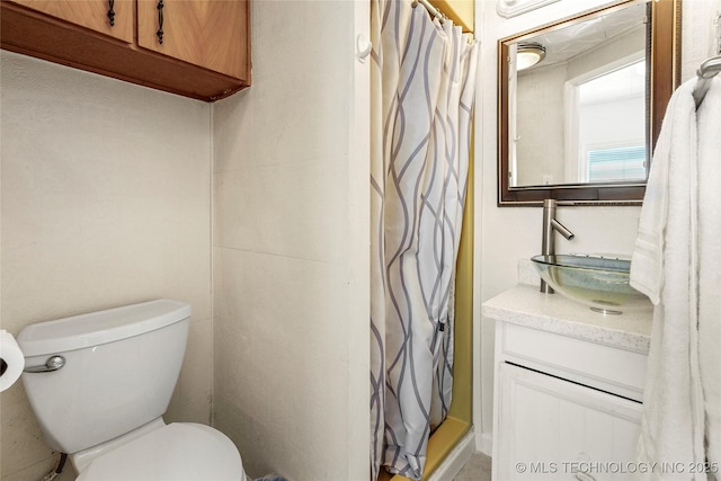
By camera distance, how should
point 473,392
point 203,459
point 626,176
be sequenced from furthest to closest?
1. point 473,392
2. point 626,176
3. point 203,459

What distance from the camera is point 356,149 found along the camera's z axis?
946mm

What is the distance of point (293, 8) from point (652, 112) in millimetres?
1209

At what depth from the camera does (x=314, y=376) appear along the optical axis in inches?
41.8

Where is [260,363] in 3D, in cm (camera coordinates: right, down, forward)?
(-37, 45, 125)

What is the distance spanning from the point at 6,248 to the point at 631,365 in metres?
1.77

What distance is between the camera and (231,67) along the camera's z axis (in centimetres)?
115

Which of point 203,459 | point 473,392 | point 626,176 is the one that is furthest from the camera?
point 473,392

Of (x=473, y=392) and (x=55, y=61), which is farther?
(x=473, y=392)

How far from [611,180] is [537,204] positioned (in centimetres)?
25

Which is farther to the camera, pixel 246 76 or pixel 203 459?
pixel 246 76

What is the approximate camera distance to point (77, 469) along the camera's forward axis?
0.97 m

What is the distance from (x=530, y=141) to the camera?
54.1 inches

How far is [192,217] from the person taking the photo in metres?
1.40

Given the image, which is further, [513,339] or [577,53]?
[577,53]

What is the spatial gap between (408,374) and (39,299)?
1.24m

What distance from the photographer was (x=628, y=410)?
86cm

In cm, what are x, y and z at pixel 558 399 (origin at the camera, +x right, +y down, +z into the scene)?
(56, 45, 96)

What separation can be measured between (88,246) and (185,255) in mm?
318

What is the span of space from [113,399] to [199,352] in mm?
465

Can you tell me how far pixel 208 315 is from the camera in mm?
1477

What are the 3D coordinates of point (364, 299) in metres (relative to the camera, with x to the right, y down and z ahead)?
(0.01, 0.17, 1.00)

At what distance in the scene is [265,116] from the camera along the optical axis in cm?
119
